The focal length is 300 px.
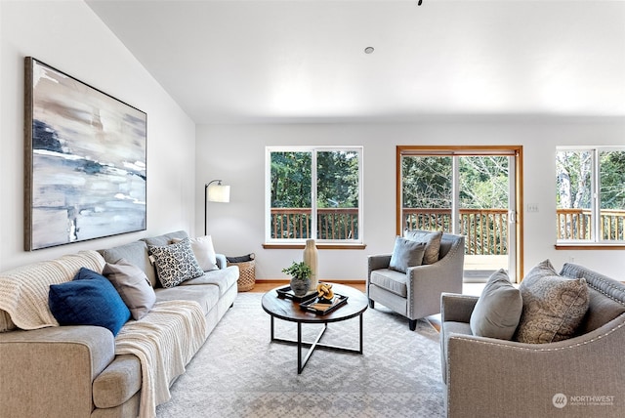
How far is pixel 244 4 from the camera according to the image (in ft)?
7.88

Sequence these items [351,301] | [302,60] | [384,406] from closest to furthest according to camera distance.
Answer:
[384,406], [351,301], [302,60]

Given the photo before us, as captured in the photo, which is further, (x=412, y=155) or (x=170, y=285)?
(x=412, y=155)

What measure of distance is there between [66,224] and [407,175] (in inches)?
156

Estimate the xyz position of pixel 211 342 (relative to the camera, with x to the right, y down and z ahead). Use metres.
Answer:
(-0.87, 1.15, 2.59)

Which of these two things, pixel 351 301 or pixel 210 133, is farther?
pixel 210 133

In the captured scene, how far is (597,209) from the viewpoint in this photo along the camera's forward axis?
435cm

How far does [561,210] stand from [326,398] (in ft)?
14.8

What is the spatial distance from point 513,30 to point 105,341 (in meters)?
3.72

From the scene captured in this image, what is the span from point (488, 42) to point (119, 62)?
3.36m

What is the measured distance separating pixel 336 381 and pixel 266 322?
1.16m

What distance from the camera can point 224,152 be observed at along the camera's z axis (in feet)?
14.5

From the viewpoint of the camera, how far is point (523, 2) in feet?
7.78

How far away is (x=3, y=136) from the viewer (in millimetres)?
1689

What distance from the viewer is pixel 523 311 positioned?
150 centimetres

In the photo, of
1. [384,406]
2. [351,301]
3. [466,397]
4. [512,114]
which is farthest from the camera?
[512,114]

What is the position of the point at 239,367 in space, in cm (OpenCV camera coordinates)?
(-54, 117, 221)

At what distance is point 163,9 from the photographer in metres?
2.42

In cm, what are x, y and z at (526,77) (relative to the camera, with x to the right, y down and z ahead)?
(231, -142, 323)

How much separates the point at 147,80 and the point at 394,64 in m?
2.59

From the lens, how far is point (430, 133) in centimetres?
432

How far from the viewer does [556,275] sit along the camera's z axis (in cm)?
157

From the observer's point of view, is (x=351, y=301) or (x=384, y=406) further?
(x=351, y=301)
